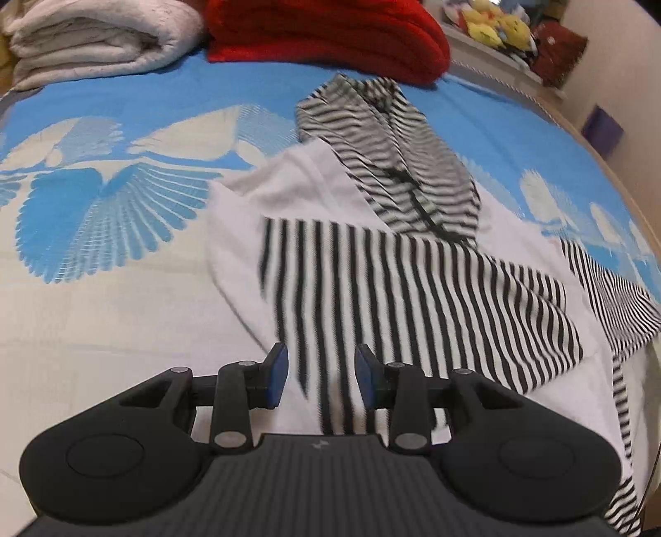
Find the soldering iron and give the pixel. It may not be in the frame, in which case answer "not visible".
not visible
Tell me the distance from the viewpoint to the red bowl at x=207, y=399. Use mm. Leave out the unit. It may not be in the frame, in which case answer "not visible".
not visible
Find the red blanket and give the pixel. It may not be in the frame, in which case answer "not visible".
x=326, y=32
